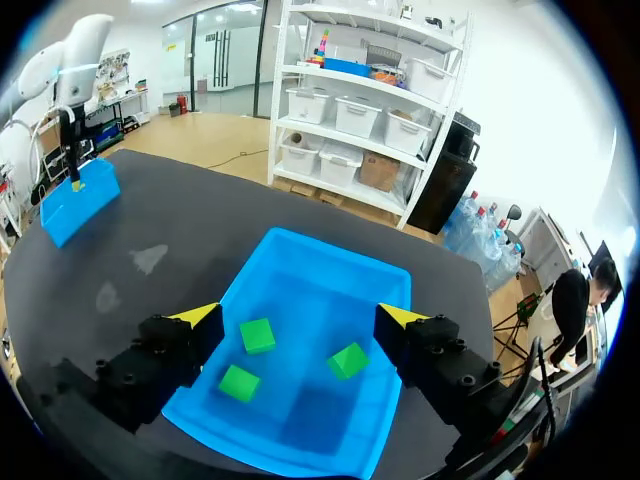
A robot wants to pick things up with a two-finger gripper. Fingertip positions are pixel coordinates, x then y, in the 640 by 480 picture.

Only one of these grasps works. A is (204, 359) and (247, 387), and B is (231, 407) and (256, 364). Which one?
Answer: B

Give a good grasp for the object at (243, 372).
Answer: [[219, 372], [266, 396]]

